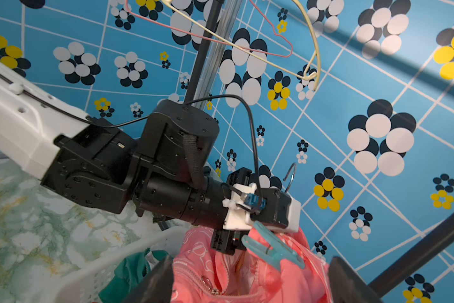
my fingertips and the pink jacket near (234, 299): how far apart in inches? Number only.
7.4
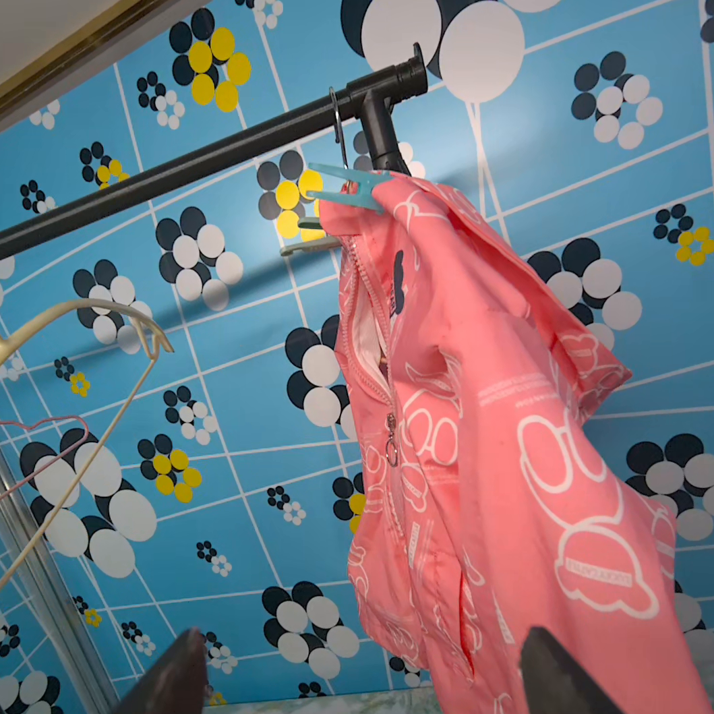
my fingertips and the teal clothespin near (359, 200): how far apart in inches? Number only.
9.6
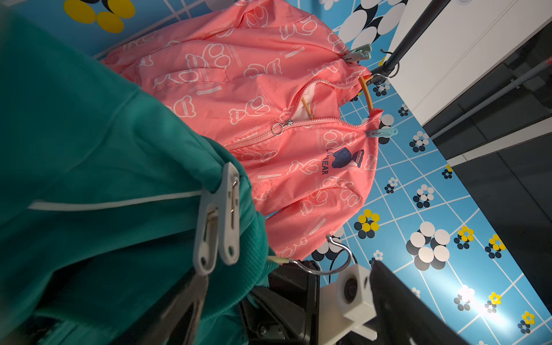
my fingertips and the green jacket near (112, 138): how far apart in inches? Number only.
3.9
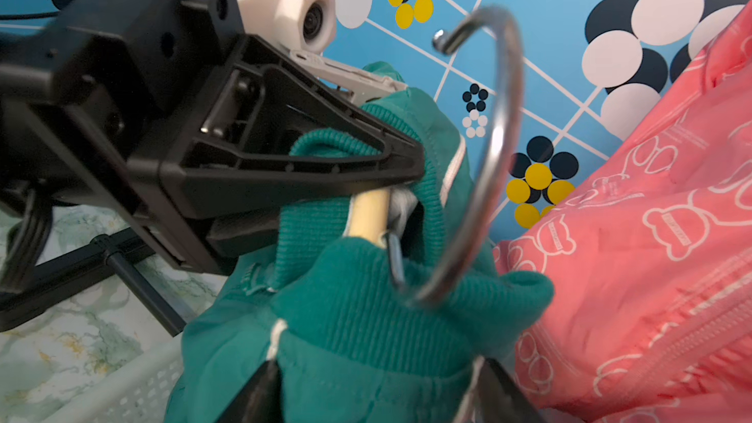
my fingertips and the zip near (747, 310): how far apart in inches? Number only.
7.8
